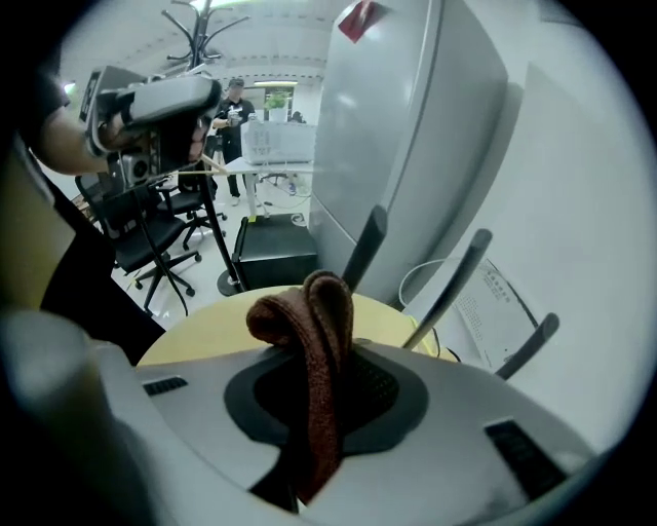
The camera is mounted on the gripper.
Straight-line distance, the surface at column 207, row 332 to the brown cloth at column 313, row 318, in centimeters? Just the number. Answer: 23
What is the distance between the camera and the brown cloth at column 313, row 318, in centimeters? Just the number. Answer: 8
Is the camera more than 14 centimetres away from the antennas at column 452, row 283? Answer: no
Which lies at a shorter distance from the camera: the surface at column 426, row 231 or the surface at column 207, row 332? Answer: surface at column 207, row 332
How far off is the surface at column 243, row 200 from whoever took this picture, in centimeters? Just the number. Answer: 211
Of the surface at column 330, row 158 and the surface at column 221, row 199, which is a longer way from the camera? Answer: surface at column 221, row 199
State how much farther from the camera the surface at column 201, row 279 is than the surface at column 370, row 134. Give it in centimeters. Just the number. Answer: 72
